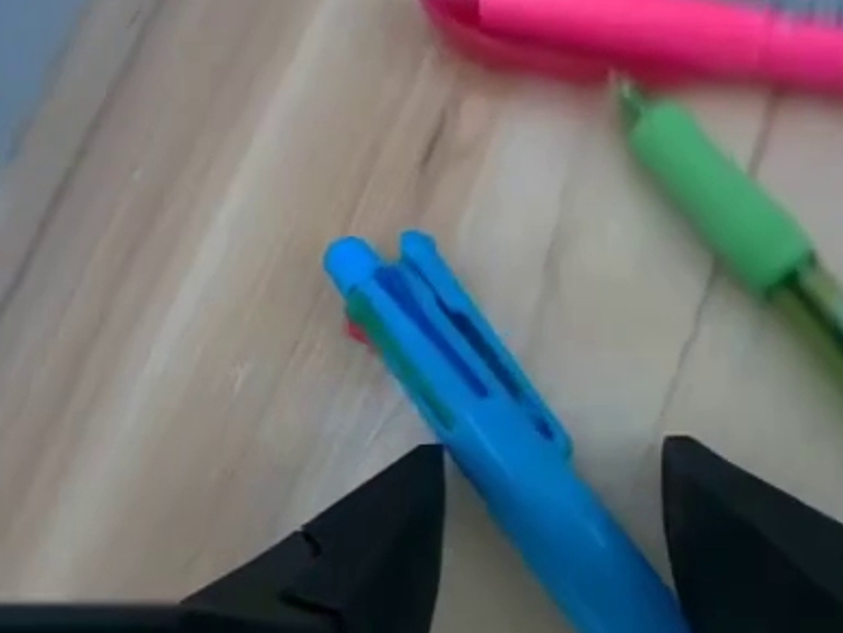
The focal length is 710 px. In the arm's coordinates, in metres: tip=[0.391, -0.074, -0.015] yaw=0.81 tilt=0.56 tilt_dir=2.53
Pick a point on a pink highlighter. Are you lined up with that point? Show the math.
Pink highlighter: pixel (792, 57)
Spot straight below the gripper: (557, 479)
Error right in the image ≈ 0.035 m
Error up in the image ≈ 0.061 m
Image right, in the arm's axes = (cos(yaw), sin(yaw)) = (cos(0.81), sin(0.81)) = (0.689, 0.724)
Image up, in the arm's axes = (-sin(yaw), cos(yaw)) = (-0.724, 0.689)
Move = error right · image right + error up · image up = 0.035 · (0.689, 0.724) + 0.061 · (-0.724, 0.689) = (-0.020, 0.067) m
Target = tip + move = (0.391, -0.074) + (-0.020, 0.067) = (0.371, -0.007) m
Length of the move = √((-0.020)² + 0.067²) = 0.070 m
Lined up (within 0.02 m)? 0.070 ≥ 0.02, so no
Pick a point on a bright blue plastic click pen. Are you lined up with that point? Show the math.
Bright blue plastic click pen: pixel (510, 447)
Spot straight below the gripper: (557, 479)
Error right in the image ≈ -0.006 m
Error up in the image ≈ 0.004 m
Image right, in the arm's axes = (cos(yaw), sin(yaw)) = (cos(0.81), sin(0.81)) = (0.689, 0.724)
Image up, in the arm's axes = (-sin(yaw), cos(yaw)) = (-0.724, 0.689)
Move = error right · image right + error up · image up = -0.006 · (0.689, 0.724) + 0.004 · (-0.724, 0.689) = (-0.007, -0.002) m
Target = tip + move = (0.391, -0.074) + (-0.007, -0.002) = (0.384, -0.076) m
Length of the move = √((-0.007)² + (-0.002)²) = 0.007 m
Lined up (within 0.02 m)? 0.007 < 0.02, so yes
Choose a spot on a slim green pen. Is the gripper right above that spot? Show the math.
Slim green pen: pixel (813, 315)
Spot straight below the gripper: (557, 479)
Error right in the image ≈ 0.037 m
Error up in the image ≈ 0.022 m
Image right, in the arm's axes = (cos(yaw), sin(yaw)) = (cos(0.81), sin(0.81)) = (0.689, 0.724)
Image up, in the arm's axes = (-sin(yaw), cos(yaw)) = (-0.724, 0.689)
Move = error right · image right + error up · image up = 0.037 · (0.689, 0.724) + 0.022 · (-0.724, 0.689) = (0.010, 0.042) m
Target = tip + move = (0.391, -0.074) + (0.010, 0.042) = (0.401, -0.032) m
Length of the move = √(0.010² + 0.042²) = 0.043 m
Lined up (within 0.02 m)? 0.043 ≥ 0.02, so no
